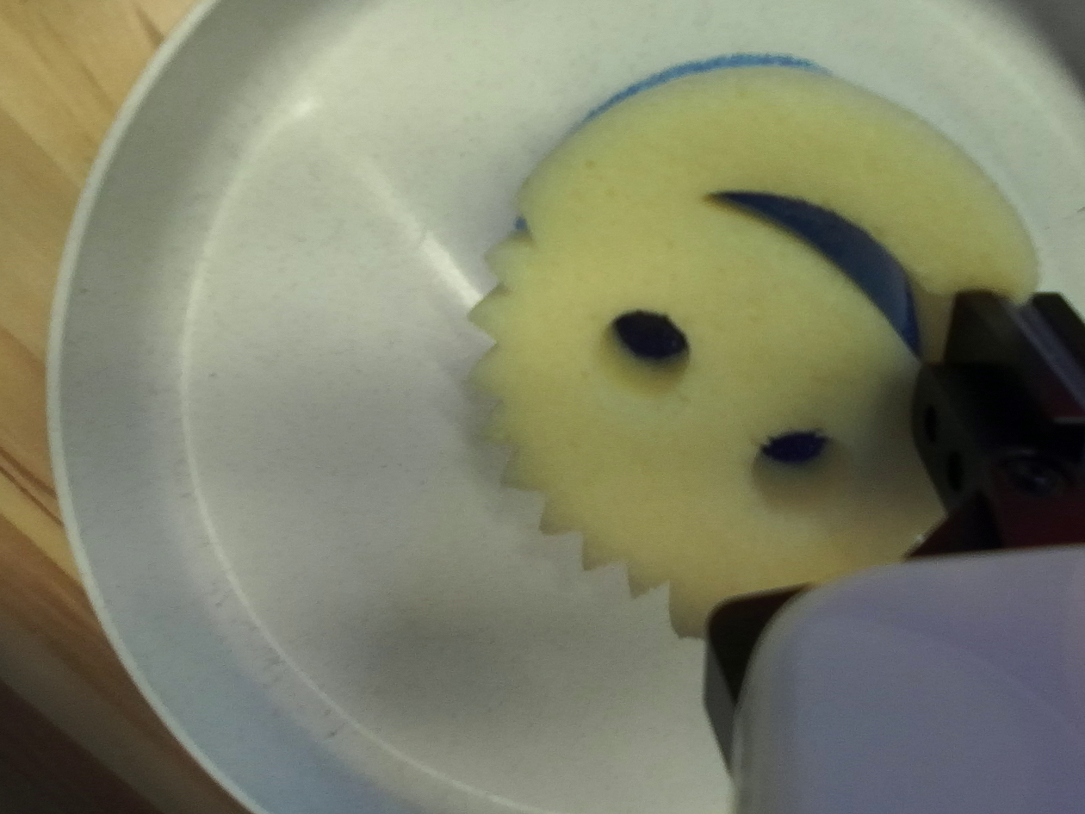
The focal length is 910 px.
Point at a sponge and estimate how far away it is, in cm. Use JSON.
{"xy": [743, 382], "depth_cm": 16.3}
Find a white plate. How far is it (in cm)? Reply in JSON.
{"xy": [278, 488], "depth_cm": 20.8}
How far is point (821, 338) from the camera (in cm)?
15.7
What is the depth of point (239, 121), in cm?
18.0
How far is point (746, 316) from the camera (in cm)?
15.7
